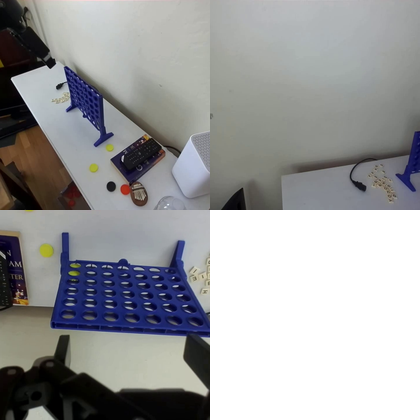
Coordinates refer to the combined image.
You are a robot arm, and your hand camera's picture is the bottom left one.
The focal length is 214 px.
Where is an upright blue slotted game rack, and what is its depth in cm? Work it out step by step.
Pixel: (118, 295)
Opposite edges: (60, 280), (191, 289)
Span in pixels = sqrt((191 - 60)^2 + (289 - 280)^2) = 131 px
True span ≈ 25.5 cm
Distance from the camera = focal length * true span / span in pixels = 214 * 25.5 / 131 = 41.7 cm
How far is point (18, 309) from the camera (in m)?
0.68
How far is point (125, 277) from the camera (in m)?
0.45
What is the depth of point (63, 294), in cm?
38.5
